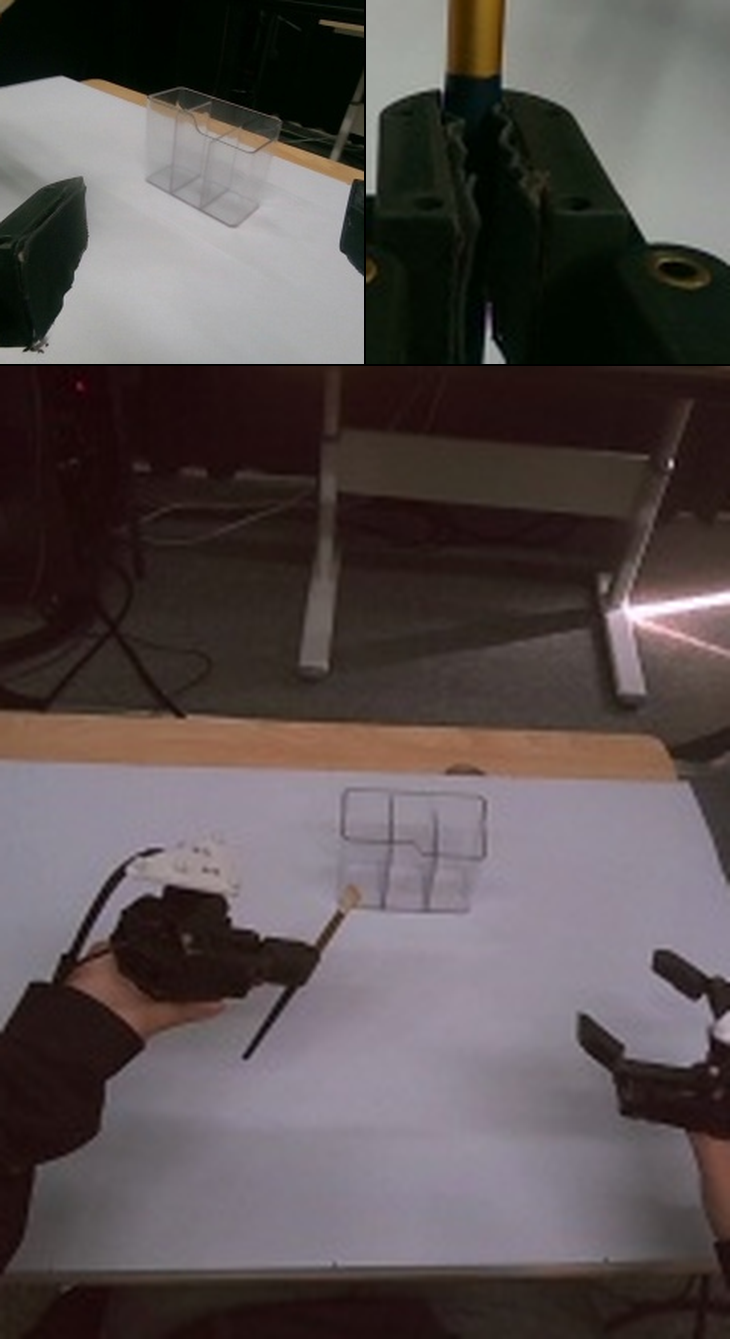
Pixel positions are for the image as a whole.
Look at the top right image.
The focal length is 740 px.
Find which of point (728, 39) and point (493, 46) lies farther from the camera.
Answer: Point (728, 39) lies farther out.
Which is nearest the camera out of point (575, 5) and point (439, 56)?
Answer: Point (439, 56) sits closer.
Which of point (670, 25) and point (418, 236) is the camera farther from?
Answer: Point (670, 25) is the more distant one.
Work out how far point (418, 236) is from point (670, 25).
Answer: About 34.3 centimeters apart.
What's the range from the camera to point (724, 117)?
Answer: About 36.6 centimeters.
